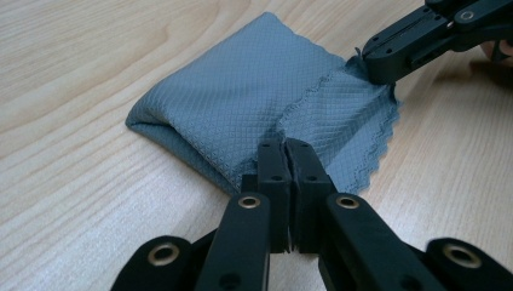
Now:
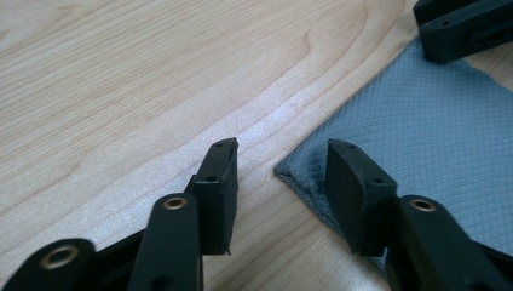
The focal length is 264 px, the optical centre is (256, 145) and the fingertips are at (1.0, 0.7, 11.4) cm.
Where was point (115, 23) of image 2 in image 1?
out of view
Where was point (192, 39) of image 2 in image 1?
[58, 36]
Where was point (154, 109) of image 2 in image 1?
[14, 91]
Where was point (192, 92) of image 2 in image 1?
[55, 76]
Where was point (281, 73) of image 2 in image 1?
[140, 56]
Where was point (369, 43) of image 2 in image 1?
[219, 30]
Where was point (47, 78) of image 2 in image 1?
out of view
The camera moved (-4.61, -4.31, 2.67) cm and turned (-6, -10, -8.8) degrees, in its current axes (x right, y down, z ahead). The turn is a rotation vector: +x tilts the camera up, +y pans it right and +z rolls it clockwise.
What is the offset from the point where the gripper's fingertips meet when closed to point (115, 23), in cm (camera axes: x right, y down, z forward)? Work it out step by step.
In image 1: out of view, so can't triangulate
Estimated depth ≈ 14.7 cm
Right of the camera ≈ -8.0 cm
Down from the camera ≈ -6.9 cm
Offset = (right, down, depth) - fingertips = (-8.0, -6.9, 14.7) - (1.0, 0.7, 11.4) = (-9.0, -7.6, 3.3) cm
Between the fingers? no
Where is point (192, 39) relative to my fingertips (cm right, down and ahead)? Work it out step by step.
In image 1: (58, 36)
Lens distortion: small
Without the rotation = (58, 36) rotated by (6, 10, 8.8) degrees = (133, -9)
Parallax in x = 133 - 192 = -59 px
Pixels from centre = 133 - 256 = -123 px
Depth = (focal length × move right - pixels from centre × move ahead) / parallax = (264 × (-4.61) - (-123) × 2.67) / (-59) = (-1217.04 - (-328.41)) / (-59) = -888.63 / (-59) = 15.1 cm
Right of the camera = (x - centre x) × depth / focal length = (192 - 256) × 15.1 / 264 = -3.7 cm
Down from the camera = (y - centre y) × depth / focal length = (39 - 145) × 15.1 / 264 = -6.1 cm
Offset = (right, down, depth) - fingertips = (-3.7, -6.1, 15.1) - (1.0, 0.7, 11.4) = (-4.7, -6.8, 3.7) cm
Between the fingers? no
